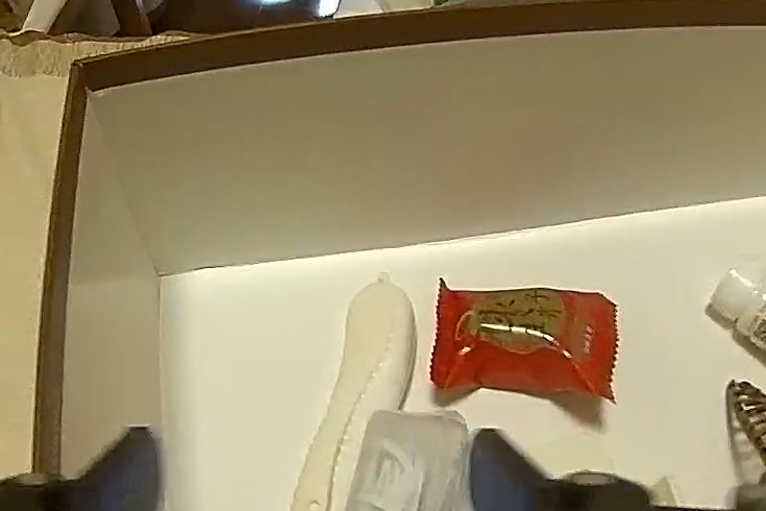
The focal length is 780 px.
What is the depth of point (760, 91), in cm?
26.3
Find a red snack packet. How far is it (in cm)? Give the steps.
Pixel: (539, 339)
Edge pixels: (521, 391), (528, 289)
Size in pixels = √((528 - 521)² + (391 - 289)²) = 102 px
Real size ≈ 3.6 cm
Depth = focal length · real size / size in pixels = 780 · 3.6 / 102 = 27.5 cm
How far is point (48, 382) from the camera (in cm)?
16.9
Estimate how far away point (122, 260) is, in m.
0.255
